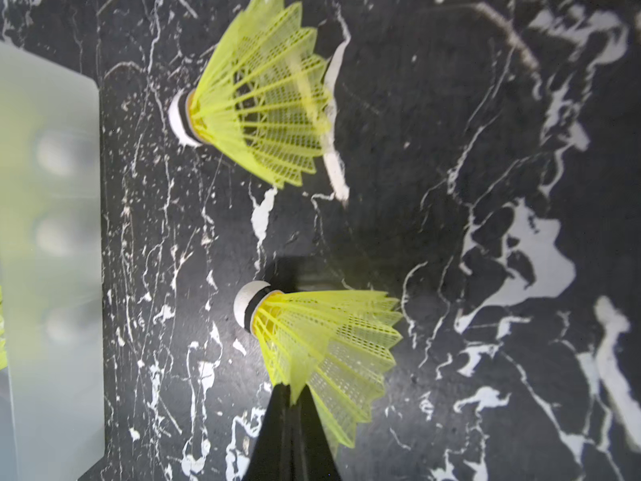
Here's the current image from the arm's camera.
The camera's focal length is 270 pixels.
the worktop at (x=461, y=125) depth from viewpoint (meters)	0.122
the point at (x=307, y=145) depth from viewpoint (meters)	0.138
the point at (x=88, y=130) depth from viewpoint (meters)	0.166
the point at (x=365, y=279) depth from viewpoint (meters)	0.139
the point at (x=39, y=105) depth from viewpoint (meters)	0.139
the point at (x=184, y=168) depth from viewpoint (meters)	0.160
